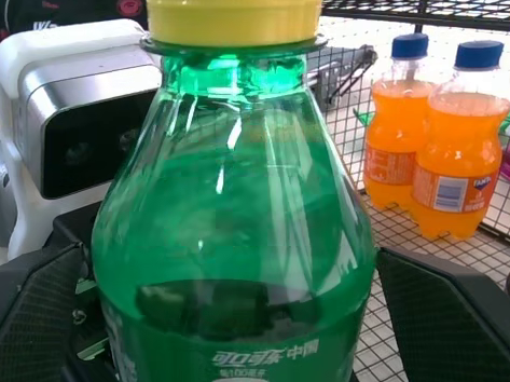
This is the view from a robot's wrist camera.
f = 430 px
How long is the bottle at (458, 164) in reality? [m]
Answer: About 0.156 metres.
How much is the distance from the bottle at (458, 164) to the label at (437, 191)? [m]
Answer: About 0.028 metres.
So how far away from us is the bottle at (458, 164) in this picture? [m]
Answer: About 0.339 metres.
